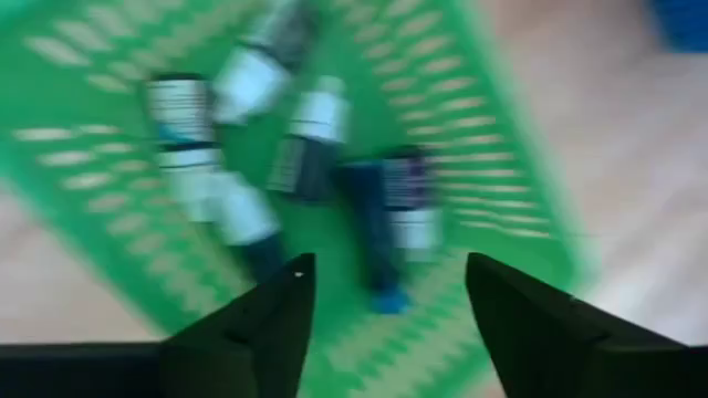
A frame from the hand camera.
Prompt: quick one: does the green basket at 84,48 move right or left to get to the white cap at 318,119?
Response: right

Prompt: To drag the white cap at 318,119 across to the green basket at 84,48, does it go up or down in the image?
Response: up

